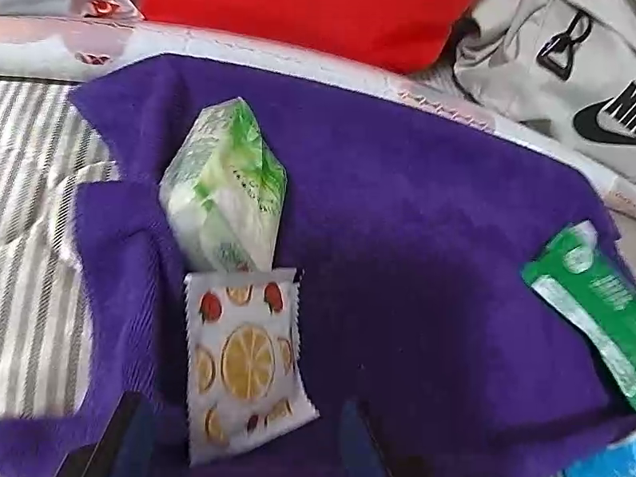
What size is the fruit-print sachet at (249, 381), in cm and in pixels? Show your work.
Real span ≈ 6.6 cm
Endpoints: (243, 272), (254, 449)
Span in the image = √((254 − 243)² + (449 − 272)²) = 177 px
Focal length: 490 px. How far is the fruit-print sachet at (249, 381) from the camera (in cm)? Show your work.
Depth = focal length × real span / span in the image = 490 × 6.6 / 177 = 18.3 cm
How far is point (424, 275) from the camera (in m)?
0.25
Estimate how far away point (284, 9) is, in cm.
29.6
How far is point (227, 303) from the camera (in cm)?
17.0
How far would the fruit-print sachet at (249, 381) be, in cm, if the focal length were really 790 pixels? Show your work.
Depth = focal length × real span / span in the image = 790 × 6.6 / 177 = 29.5 cm
